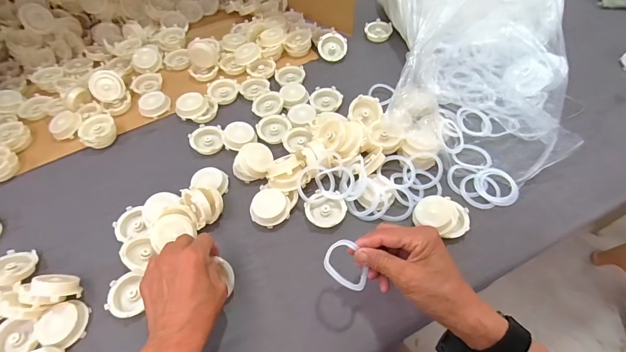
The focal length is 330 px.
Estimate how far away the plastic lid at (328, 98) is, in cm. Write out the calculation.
Edge pixels: (309, 99), (342, 99)
Real span ≈ 6.2 cm
Span in the image = 342 - 309 = 33 px
Distance = focal length × real span / span in the image = 330 × 6.2 / 33 = 62.0 cm
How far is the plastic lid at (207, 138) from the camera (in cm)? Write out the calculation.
Edge pixels: (188, 140), (223, 140)
Real span ≈ 5.9 cm
Span in the image = 223 - 188 = 35 px
Distance = focal length × real span / span in the image = 330 × 5.9 / 35 = 55.6 cm
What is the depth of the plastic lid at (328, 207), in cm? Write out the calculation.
Edge pixels: (304, 209), (347, 209)
Real span ≈ 6.2 cm
Span in the image = 347 - 304 = 43 px
Distance = focal length × real span / span in the image = 330 × 6.2 / 43 = 47.6 cm
